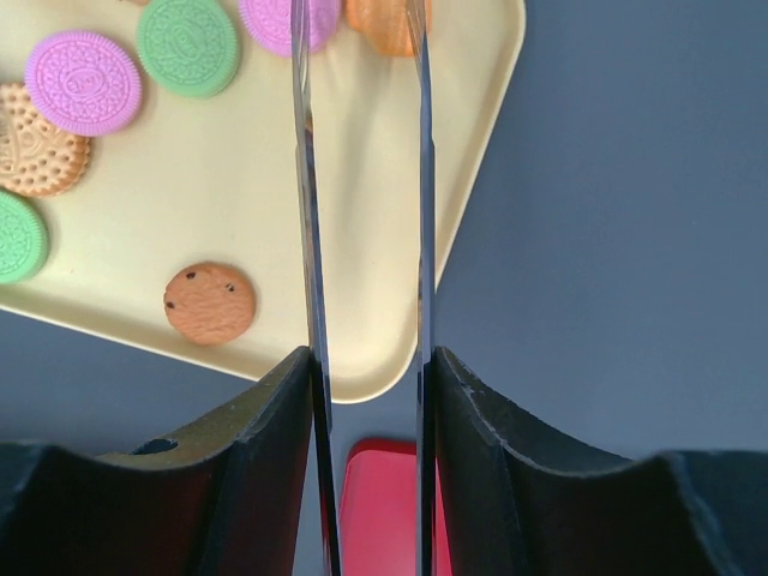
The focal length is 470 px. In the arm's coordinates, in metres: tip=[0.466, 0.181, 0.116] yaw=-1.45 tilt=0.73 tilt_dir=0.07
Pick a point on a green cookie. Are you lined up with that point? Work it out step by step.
Green cookie: pixel (187, 47)
Going straight down, the gripper lands at: (366, 305)
Gap right in the image: about -0.079 m
Gap up in the image: about 0.117 m
Image right, in the arm's axes = (cos(yaw), sin(yaw)) = (cos(-1.45), sin(-1.45)) = (0.121, -0.993)
Image up, in the arm's axes = (-sin(yaw), cos(yaw)) = (0.993, 0.121)
Move = gap right * image right + gap up * image up = -0.079 * (0.121, -0.993) + 0.117 * (0.993, 0.121) = (0.107, 0.093) m
Goal = tip + move = (0.466, 0.181) + (0.107, 0.093) = (0.573, 0.274) m
Distance to move = sqrt(0.107^2 + 0.093^2) = 0.142 m
Lined up (within 0.02 m)? 0.142 >= 0.02, so no
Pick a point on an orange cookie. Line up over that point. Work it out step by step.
Orange cookie: pixel (209, 297)
Going straight down, the gripper lands at: (366, 305)
Gap right in the image: about -0.077 m
Gap up in the image: about 0.005 m
Image right, in the arm's axes = (cos(yaw), sin(yaw)) = (cos(-1.45), sin(-1.45)) = (0.121, -0.993)
Image up, in the arm's axes = (-sin(yaw), cos(yaw)) = (0.993, 0.121)
Move = gap right * image right + gap up * image up = -0.077 * (0.121, -0.993) + 0.005 * (0.993, 0.121) = (-0.004, 0.077) m
Goal = tip + move = (0.466, 0.181) + (-0.004, 0.077) = (0.462, 0.258) m
Distance to move = sqrt((-0.004)^2 + 0.077^2) = 0.077 m
Already lined up (within 0.02 m)? 0.077 >= 0.02, so no
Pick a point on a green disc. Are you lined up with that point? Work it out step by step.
Green disc: pixel (22, 228)
Going straight down, the gripper lands at: (366, 305)
Gap right in the image: about -0.161 m
Gap up in the image: about 0.038 m
Image right, in the arm's axes = (cos(yaw), sin(yaw)) = (cos(-1.45), sin(-1.45)) = (0.121, -0.993)
Image up, in the arm's axes = (-sin(yaw), cos(yaw)) = (0.993, 0.121)
Move = gap right * image right + gap up * image up = -0.161 * (0.121, -0.993) + 0.038 * (0.993, 0.121) = (0.018, 0.164) m
Goal = tip + move = (0.466, 0.181) + (0.018, 0.164) = (0.484, 0.345) m
Distance to move = sqrt(0.018^2 + 0.164^2) = 0.165 m
Lined up (within 0.02 m)? 0.165 >= 0.02, so no
